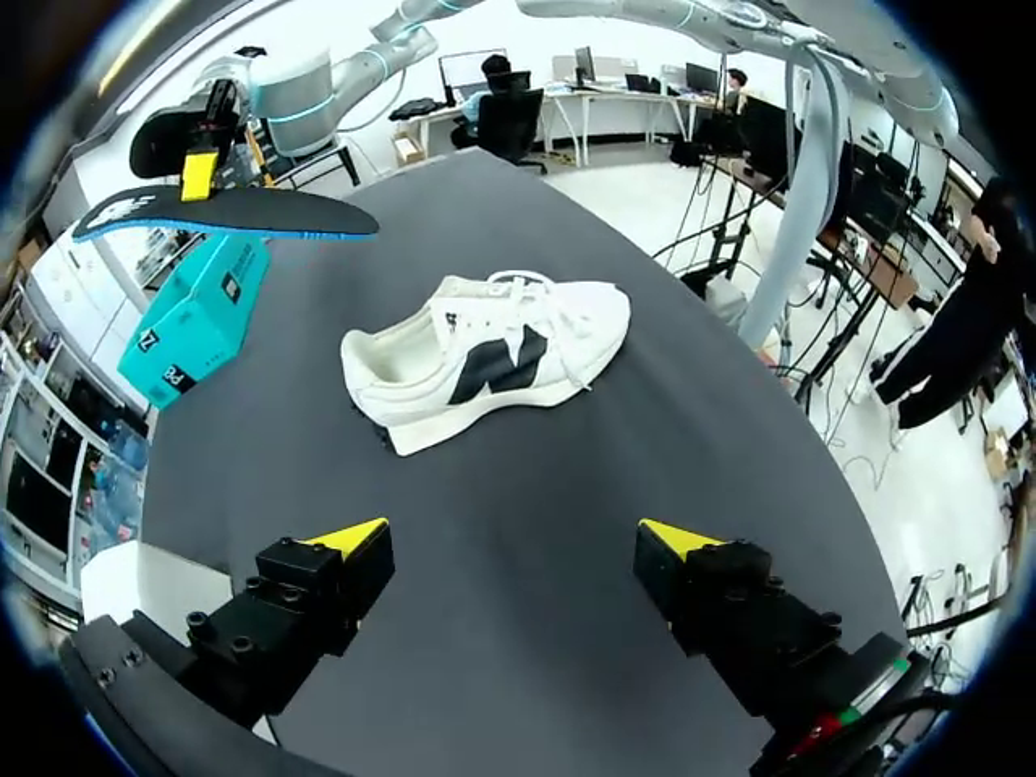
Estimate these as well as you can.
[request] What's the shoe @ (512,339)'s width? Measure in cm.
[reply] Side to side, the width of the shoe @ (512,339) is about 12 centimetres.
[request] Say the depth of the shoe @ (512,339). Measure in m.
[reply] From where the picture was taken, the shoe @ (512,339) is about 0.28 metres away.
